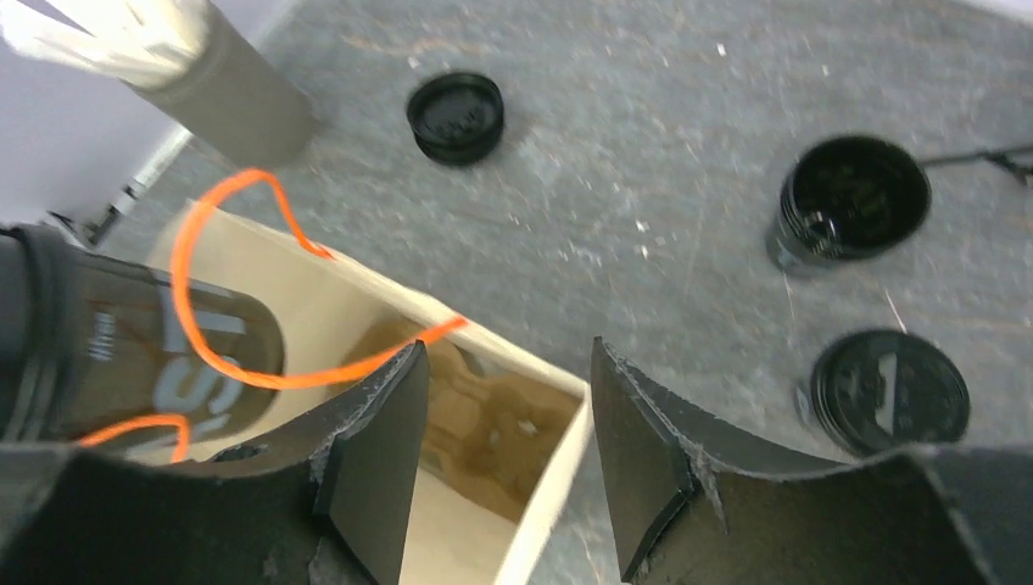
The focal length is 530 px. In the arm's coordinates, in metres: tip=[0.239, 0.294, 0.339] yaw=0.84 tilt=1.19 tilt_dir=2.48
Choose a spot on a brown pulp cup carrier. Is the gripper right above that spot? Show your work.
Brown pulp cup carrier: pixel (500, 414)
Where the gripper would land: (579, 423)
Gap right in the picture: about -0.064 m
Gap up in the picture: about 0.006 m
Picture right, in the arm's axes = (cos(yaw), sin(yaw)) = (cos(0.84), sin(0.84)) = (0.667, 0.745)
Picture up, in the arm's axes = (-sin(yaw), cos(yaw)) = (-0.745, 0.667)
Move = gap right * picture right + gap up * picture up = -0.064 * (0.667, 0.745) + 0.006 * (-0.745, 0.667) = (-0.047, -0.044) m
New position = tip + move = (0.239, 0.294) + (-0.047, -0.044) = (0.192, 0.250) m
Length of the move = sqrt((-0.047)^2 + (-0.044)^2) = 0.064 m
Lined up (within 0.02 m)? 0.064 >= 0.02, so no
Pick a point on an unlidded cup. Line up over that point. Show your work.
Unlidded cup: pixel (855, 198)
Where the gripper would land: (579, 423)
Gap right in the picture: about 0.223 m
Gap up in the picture: about 0.163 m
Picture right, in the arm's axes = (cos(yaw), sin(yaw)) = (cos(0.84), sin(0.84)) = (0.667, 0.745)
Picture up, in the arm's axes = (-sin(yaw), cos(yaw)) = (-0.745, 0.667)
Move = gap right * picture right + gap up * picture up = 0.223 * (0.667, 0.745) + 0.163 * (-0.745, 0.667) = (0.027, 0.275) m
New position = tip + move = (0.239, 0.294) + (0.027, 0.275) = (0.266, 0.569) m
Length of the move = sqrt(0.027^2 + 0.275^2) = 0.276 m
Lined up to begin with (within 0.02 m)? 0.276 >= 0.02, so no
